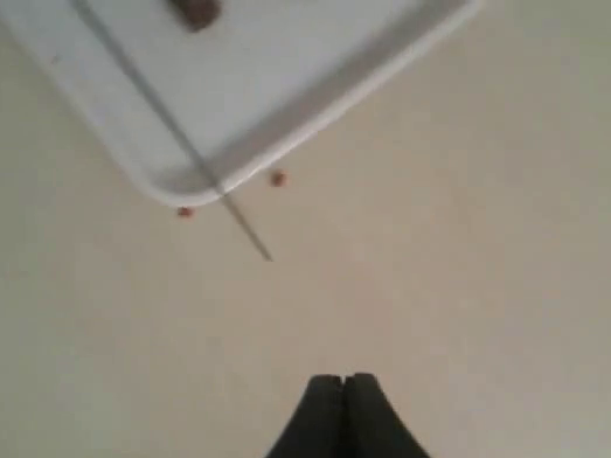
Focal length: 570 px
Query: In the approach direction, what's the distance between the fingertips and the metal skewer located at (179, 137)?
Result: Around 198mm
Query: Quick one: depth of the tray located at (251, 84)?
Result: Around 295mm
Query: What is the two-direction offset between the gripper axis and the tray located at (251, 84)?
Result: Left 41mm, up 53mm
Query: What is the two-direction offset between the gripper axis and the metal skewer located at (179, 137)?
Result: Left 78mm, up 28mm
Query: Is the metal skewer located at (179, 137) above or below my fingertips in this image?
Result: Above
